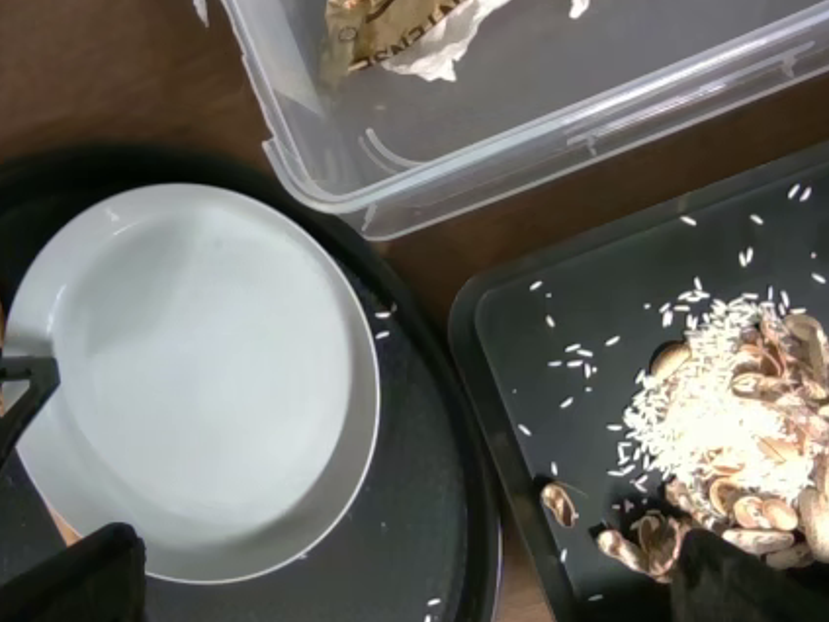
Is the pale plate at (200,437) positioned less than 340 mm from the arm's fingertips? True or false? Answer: true
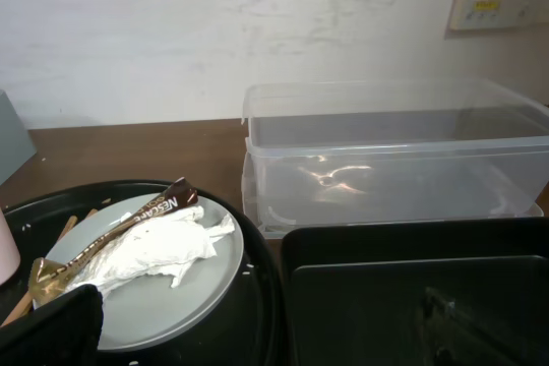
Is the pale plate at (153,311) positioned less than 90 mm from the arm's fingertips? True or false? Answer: false
